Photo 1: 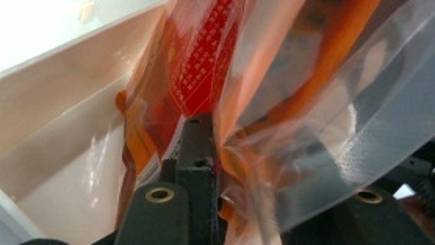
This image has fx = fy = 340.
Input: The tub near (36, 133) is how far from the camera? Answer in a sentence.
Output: The tub near (36, 133) sits about 18.5 centimeters away.
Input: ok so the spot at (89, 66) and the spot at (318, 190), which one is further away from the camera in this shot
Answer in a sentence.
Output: The spot at (89, 66) is the farther one.
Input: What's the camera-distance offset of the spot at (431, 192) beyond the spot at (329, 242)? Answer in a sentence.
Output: The spot at (431, 192) is 12.2 centimeters farther back.
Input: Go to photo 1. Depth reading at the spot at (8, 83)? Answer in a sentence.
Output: It's 12.8 centimeters away.
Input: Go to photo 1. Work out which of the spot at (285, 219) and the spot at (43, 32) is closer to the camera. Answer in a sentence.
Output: The spot at (285, 219) is closest.
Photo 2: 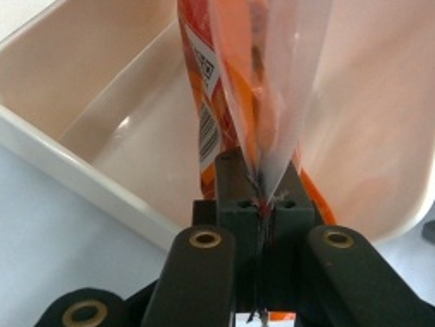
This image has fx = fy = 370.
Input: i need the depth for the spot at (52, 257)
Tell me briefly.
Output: Roughly 15.5 centimeters.
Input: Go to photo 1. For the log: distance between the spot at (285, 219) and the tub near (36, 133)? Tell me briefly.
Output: Approximately 15.9 centimeters.
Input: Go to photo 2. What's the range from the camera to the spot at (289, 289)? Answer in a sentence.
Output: I'd estimate 8.1 centimeters.
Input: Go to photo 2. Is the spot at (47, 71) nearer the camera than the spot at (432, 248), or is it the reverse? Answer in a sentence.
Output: The spot at (47, 71) is nearer the lens.
